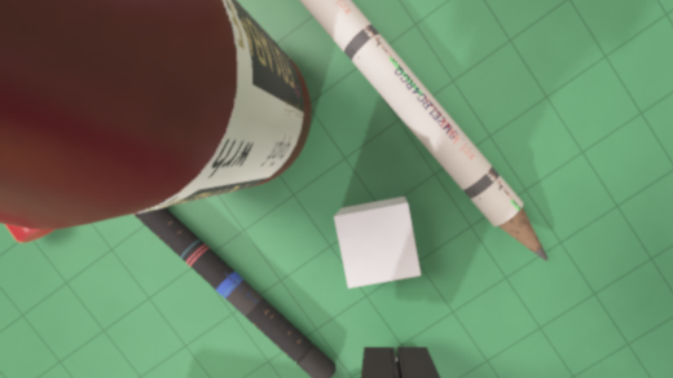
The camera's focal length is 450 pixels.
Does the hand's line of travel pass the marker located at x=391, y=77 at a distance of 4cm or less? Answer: no
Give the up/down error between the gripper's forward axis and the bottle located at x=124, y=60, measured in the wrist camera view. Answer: 7.7cm up
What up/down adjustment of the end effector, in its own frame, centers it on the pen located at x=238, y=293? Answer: 2.2cm up
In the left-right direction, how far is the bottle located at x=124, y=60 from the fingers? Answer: 3.6cm left
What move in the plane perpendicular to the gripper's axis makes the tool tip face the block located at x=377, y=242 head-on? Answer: 0.6cm left, 4.2cm up
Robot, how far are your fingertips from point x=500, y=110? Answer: around 8.8cm
